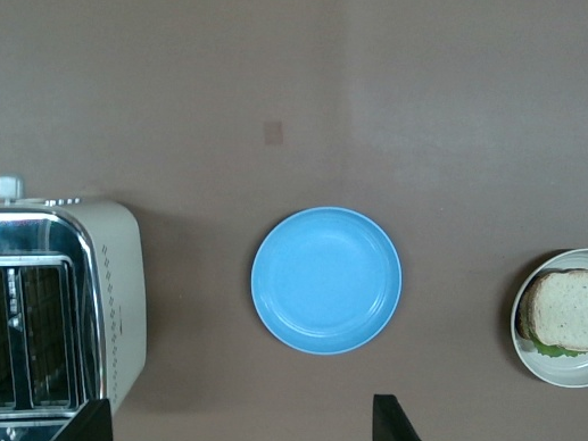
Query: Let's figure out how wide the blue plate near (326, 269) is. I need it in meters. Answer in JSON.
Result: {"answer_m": 0.198}
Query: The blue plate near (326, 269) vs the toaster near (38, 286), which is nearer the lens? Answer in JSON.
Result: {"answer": "toaster"}
